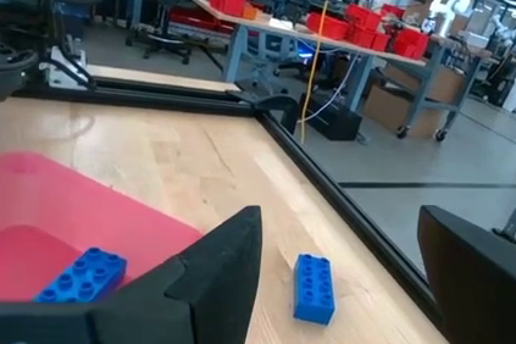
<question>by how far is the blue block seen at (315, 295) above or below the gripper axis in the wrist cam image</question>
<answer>0.18 m down.</answer>
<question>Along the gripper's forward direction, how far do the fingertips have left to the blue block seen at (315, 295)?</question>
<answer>0.18 m.</answer>
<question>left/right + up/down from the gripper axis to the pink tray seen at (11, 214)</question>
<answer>0.25 m left, 0.11 m down.</answer>
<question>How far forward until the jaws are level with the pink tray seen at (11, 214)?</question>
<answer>0.19 m.</answer>
